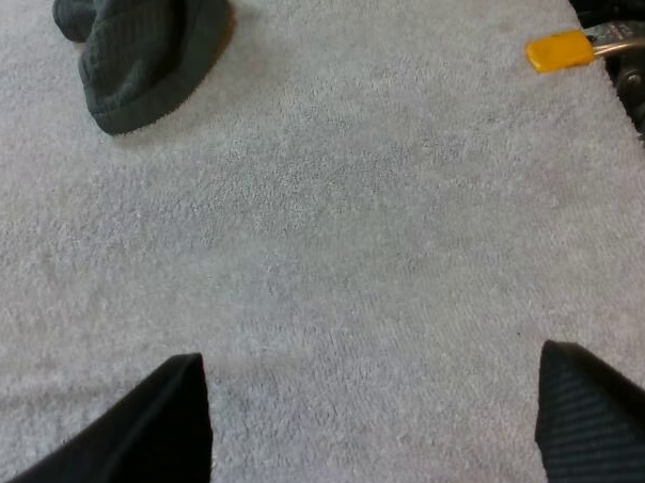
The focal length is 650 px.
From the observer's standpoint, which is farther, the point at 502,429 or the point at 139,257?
the point at 139,257

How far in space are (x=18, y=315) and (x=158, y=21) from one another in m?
0.192

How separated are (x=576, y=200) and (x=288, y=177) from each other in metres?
0.133

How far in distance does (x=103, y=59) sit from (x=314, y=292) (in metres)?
0.208

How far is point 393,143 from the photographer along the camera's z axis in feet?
1.055

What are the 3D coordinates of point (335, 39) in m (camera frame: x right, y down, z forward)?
(0.008, -0.119, 0.387)

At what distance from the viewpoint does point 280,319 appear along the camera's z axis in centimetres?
27.2

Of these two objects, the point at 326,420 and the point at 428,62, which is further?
the point at 428,62

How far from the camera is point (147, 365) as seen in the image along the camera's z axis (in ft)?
0.899

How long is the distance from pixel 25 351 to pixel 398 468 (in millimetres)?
178

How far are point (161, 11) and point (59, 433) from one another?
25.4 centimetres

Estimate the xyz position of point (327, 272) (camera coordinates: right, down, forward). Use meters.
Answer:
(0.002, 0.013, 0.281)

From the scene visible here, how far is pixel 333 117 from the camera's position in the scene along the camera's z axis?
34.2cm

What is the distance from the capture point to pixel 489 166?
29.8 cm

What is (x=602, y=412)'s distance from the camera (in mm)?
90

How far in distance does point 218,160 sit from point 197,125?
0.113ft

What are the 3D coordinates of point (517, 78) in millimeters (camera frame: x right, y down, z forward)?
(99, -83, 331)

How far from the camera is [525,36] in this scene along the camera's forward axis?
0.351m

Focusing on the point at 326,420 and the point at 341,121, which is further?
the point at 341,121

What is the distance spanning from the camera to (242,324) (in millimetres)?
275

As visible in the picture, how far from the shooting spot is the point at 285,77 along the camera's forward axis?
373mm
